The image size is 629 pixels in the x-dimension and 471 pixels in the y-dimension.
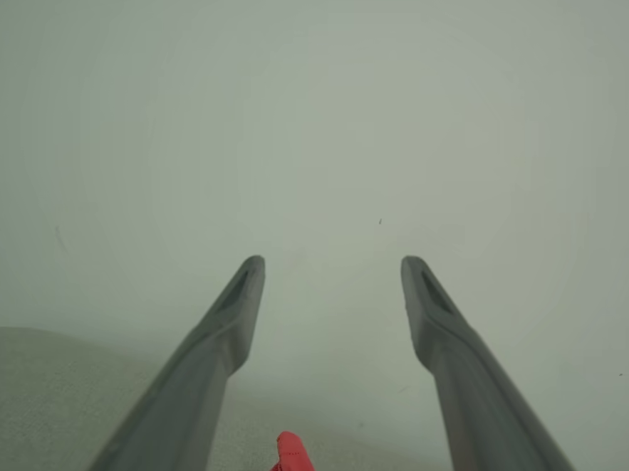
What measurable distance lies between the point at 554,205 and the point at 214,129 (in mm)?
511

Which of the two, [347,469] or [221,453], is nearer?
[221,453]

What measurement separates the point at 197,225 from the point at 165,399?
0.466m

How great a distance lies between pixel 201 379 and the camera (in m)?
0.071

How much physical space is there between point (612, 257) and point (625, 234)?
42mm

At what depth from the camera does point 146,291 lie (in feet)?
1.746

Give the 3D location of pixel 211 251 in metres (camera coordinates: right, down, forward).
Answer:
(-0.152, 0.024, 0.518)

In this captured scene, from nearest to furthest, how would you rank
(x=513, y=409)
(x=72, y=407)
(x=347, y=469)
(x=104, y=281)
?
(x=513, y=409)
(x=72, y=407)
(x=347, y=469)
(x=104, y=281)

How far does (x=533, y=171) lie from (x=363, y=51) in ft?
0.989

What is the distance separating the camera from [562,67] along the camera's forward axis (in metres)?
0.460

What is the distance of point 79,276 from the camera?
0.523 meters

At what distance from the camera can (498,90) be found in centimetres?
46.6

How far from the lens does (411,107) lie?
46.9cm

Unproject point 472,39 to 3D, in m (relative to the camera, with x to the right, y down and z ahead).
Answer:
(0.212, -0.263, 0.449)

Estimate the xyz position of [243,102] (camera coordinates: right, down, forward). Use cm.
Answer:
(-9.5, -17.7, 46.4)

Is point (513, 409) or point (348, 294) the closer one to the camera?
point (513, 409)

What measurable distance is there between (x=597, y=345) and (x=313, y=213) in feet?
1.808

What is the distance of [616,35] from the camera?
450 mm

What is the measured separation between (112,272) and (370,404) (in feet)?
1.543

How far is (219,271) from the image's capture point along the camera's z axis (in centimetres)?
52.7

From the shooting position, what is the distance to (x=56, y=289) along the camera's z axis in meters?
0.528

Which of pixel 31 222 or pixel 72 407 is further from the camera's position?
pixel 31 222

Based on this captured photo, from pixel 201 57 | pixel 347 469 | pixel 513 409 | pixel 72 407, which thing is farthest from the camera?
pixel 201 57
